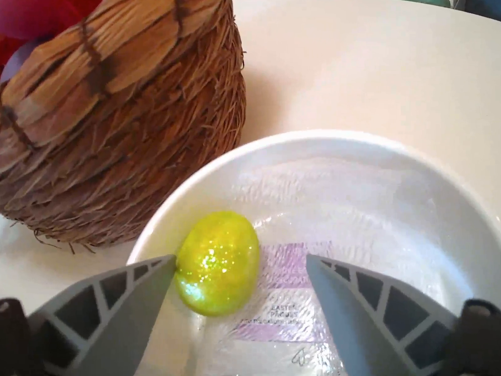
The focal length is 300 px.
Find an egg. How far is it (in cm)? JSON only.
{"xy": [217, 265], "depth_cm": 11.8}
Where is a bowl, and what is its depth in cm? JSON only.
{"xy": [408, 169], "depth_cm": 11.2}
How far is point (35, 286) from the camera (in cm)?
20.1
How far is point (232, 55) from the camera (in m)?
0.18
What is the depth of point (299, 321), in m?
0.12
